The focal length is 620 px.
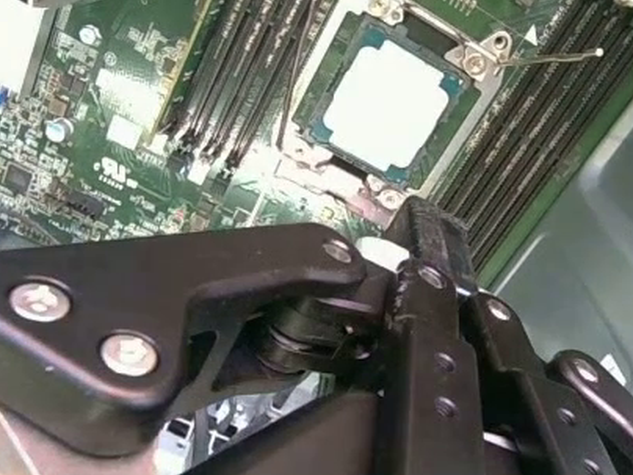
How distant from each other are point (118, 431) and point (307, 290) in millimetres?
43

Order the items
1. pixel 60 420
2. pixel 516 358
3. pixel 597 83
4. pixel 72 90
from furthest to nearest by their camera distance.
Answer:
pixel 72 90 > pixel 597 83 > pixel 516 358 > pixel 60 420

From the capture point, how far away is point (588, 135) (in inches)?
10.65

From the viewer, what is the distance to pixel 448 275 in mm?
124

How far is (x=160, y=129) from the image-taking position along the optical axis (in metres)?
0.267

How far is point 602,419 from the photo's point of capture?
10.1 cm

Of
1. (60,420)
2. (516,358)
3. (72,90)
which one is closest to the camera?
(60,420)

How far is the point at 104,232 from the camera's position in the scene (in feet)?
1.030

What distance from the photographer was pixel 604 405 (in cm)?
10.3

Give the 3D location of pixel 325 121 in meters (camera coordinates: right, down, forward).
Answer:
(0.004, -0.050, 0.273)

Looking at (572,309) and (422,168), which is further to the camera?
(422,168)

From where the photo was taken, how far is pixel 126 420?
0.218 ft

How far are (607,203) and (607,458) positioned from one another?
0.617 feet

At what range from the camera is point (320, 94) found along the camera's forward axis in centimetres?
27.3

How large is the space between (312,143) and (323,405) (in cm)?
20.9

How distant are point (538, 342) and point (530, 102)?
105 millimetres

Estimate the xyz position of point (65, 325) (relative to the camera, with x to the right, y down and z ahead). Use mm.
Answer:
(-27, 10, 71)

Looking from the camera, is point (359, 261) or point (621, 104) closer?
point (359, 261)

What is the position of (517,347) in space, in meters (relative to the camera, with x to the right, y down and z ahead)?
(0.039, 0.021, 0.115)

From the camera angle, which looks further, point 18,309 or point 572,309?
point 572,309

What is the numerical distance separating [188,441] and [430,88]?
0.609 ft

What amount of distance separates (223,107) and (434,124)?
0.304 ft

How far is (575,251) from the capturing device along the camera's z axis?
0.250 meters
